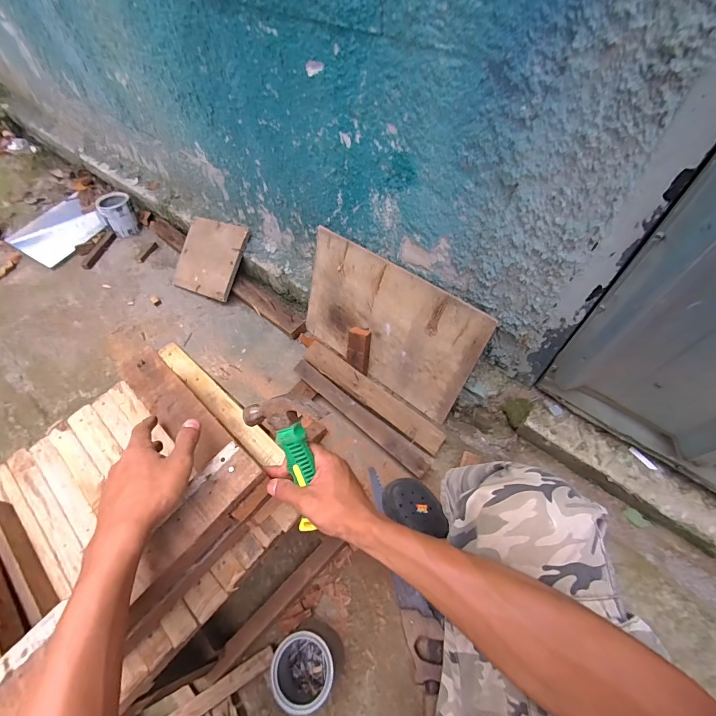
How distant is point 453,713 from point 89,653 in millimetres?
395

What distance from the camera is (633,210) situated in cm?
46.6

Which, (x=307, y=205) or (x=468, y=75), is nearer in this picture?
(x=468, y=75)

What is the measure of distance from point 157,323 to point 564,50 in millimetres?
1236

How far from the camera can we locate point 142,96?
3.483 feet

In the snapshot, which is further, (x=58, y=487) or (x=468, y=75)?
(x=58, y=487)

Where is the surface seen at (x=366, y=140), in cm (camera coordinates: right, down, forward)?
(1.5, -39.5, 66.4)

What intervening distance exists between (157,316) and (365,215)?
32.88 inches

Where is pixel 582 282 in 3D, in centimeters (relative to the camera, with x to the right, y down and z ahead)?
(35.9, -12.1, 58.5)

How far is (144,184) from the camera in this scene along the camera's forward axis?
1439mm

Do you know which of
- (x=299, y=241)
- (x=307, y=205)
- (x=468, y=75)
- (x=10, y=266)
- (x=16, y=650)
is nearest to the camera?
(x=16, y=650)

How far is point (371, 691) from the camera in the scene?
0.694m

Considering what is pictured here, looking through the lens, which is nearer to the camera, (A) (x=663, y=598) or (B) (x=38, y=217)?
(A) (x=663, y=598)

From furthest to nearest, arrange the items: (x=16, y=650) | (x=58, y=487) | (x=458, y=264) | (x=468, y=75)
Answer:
(x=458, y=264) → (x=58, y=487) → (x=468, y=75) → (x=16, y=650)

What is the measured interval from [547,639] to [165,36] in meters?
1.207

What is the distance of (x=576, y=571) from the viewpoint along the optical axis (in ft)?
1.069

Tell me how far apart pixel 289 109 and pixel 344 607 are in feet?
3.374

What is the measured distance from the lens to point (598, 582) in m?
0.327

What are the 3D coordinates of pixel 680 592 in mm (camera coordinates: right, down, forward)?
(657, 478, 744)

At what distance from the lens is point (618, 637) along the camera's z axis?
0.269 meters

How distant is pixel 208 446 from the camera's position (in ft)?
1.430

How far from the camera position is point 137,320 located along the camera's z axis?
4.063 ft
